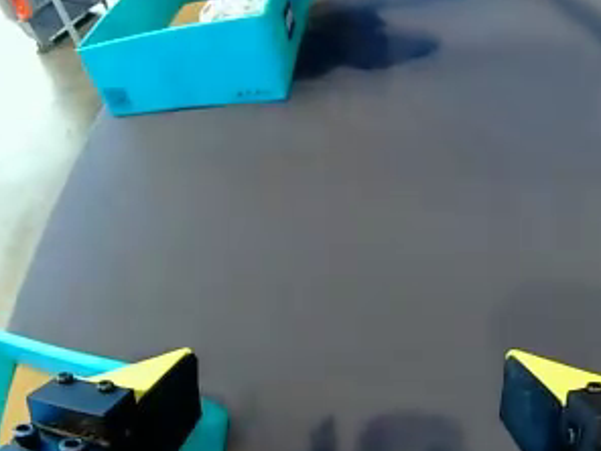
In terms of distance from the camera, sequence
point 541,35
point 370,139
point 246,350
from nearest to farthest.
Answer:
point 246,350, point 370,139, point 541,35

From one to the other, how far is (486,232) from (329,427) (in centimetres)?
24.7

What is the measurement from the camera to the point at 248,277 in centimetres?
44.1

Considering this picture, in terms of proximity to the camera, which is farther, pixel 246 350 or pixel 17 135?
pixel 17 135

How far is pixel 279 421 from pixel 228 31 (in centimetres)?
43.9

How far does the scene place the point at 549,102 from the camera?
0.495m

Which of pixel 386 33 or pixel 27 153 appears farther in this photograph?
pixel 27 153

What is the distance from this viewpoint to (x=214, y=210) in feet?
1.636

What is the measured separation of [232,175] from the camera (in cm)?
52.2

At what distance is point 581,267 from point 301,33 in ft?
1.789

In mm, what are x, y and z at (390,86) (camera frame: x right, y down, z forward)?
(122, -192, 561)

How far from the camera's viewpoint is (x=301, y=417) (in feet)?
1.158

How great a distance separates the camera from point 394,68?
22.93 inches

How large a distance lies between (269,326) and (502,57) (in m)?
0.506

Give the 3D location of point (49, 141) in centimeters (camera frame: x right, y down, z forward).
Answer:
(-141.8, -43.7, 207.9)

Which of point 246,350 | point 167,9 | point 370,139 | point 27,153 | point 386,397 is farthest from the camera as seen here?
point 27,153

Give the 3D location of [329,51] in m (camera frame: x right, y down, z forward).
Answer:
(0.042, -0.270, 0.632)

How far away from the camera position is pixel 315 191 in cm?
48.4

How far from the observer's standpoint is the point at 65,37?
2831 mm

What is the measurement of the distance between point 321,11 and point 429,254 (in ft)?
1.709

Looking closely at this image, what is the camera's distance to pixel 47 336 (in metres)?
0.444

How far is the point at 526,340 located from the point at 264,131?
402mm

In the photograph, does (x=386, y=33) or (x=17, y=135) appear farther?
(x=17, y=135)
